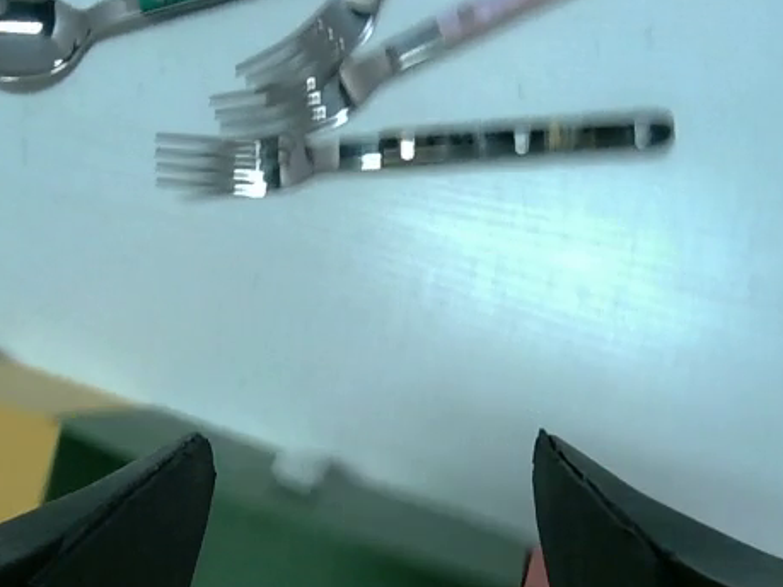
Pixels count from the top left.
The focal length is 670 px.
In this image, how far are the gripper's fingertips from the fork at (207, 166)? Write numbers in words.
Twenty-one centimetres.
If the hand keeps moving straight where it points, how far until the fingertips are level with the green-handled utensil at (14, 38)? Write numbers in words.
Twenty-three centimetres.
If the gripper were to line up with the green-handled utensil at (14, 38), would it shift left or right?
Left.
